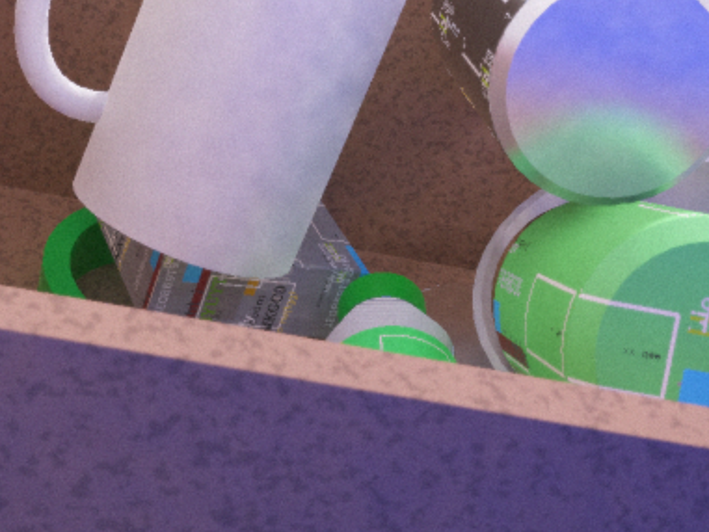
**Question:** Of the jar at [663, 309] and the spot at [382, 136], is the latter farther from the camera?
**Answer:** yep

**Question:** I'd like the distance from the camera to the mug at [224, 64]. Measure in millimetres.
**Answer:** around 412mm

**Question:** What's the range from the camera to the can at [585, 54], in millimetres?
**Answer:** around 411mm

**Question:** How far is the spot at [438, 192] from where the picture was taken, in millimetres?
**Answer:** around 592mm

**Question:** Is the spot at [445, 452] at less than 200mm from the camera?
**Answer:** nope

**Question:** Which of the spot at [540, 359] or the spot at [103, 389] is the shorter distance from the camera?
**Answer:** the spot at [103, 389]

**Question:** Pick the nearer of the spot at [352, 205] and the spot at [116, 493].
**Answer:** the spot at [116, 493]

